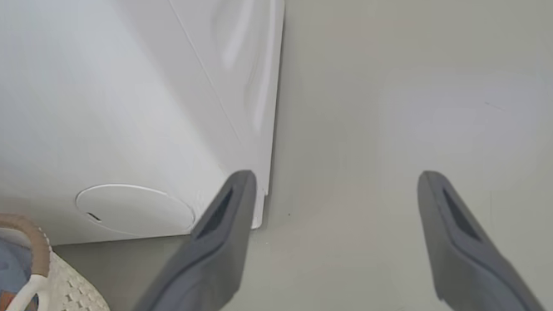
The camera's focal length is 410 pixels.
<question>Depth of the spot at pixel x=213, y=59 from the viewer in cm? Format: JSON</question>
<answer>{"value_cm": 33.4}</answer>
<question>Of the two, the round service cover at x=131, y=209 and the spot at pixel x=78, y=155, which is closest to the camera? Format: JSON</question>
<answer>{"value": "spot at pixel x=78, y=155"}</answer>
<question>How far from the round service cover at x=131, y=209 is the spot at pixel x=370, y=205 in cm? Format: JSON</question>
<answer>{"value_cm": 23.4}</answer>
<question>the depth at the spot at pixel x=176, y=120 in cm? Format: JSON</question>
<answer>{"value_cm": 29.1}</answer>
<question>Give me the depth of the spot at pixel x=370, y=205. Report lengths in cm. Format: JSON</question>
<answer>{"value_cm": 43.1}</answer>
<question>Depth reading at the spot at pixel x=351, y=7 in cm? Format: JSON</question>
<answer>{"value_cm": 62.5}</answer>
